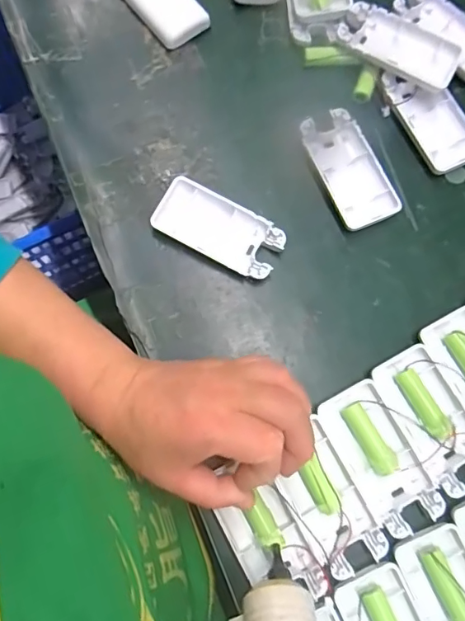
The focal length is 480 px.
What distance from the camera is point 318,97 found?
0.384 m

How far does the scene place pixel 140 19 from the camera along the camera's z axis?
0.386m

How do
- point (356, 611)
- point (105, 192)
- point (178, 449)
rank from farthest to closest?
point (105, 192), point (356, 611), point (178, 449)

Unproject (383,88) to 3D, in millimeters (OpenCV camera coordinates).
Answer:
(119, -175, 379)

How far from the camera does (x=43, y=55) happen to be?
380mm

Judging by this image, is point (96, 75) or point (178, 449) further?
point (96, 75)

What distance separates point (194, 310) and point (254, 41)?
0.233m

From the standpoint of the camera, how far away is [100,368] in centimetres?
29.8

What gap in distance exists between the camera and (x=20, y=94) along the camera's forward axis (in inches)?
38.84

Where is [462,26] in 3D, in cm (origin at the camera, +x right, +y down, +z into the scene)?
(18.8, -23.4, 39.7)

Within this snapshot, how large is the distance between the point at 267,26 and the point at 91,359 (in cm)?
30.8

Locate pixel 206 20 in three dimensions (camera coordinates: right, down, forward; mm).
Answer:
(-21, -234, 377)

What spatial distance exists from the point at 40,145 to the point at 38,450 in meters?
0.964

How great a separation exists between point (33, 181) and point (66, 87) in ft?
2.401

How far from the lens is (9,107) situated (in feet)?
3.291

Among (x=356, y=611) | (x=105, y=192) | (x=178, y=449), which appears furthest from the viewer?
(x=105, y=192)

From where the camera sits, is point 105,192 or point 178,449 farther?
point 105,192

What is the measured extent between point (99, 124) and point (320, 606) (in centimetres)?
36.9

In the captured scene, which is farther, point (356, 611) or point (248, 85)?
point (248, 85)

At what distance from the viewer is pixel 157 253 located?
0.360 metres

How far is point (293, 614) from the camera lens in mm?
266

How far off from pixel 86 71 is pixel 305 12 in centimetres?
18.2

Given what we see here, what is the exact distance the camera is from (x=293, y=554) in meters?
0.326
